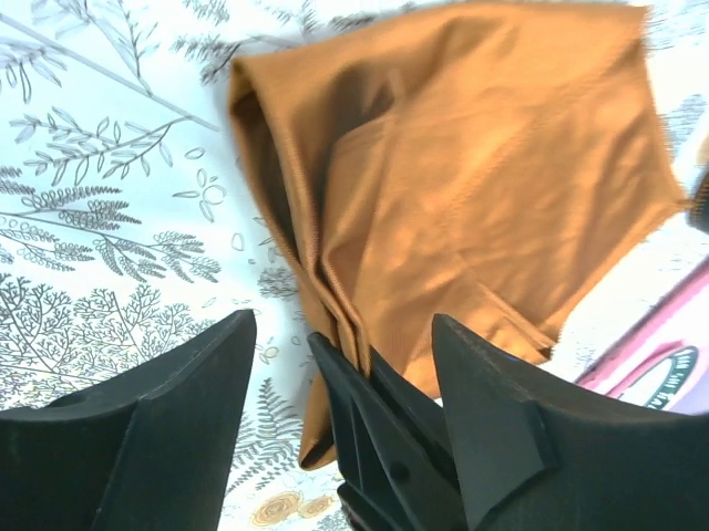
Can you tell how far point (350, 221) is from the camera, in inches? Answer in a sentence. Point (350, 221) has a depth from the camera of 7.5 in.
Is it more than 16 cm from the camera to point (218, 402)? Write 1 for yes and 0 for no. 0
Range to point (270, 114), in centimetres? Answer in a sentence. The z-distance from the camera to point (270, 114) is 14.8 cm.
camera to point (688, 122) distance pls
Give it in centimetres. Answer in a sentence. The distance from the camera to point (688, 122) is 29.5 cm.
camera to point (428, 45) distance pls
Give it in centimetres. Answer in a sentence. The camera is separated from point (428, 45) by 17.1 cm.
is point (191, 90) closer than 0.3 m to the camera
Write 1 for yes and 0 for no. 1
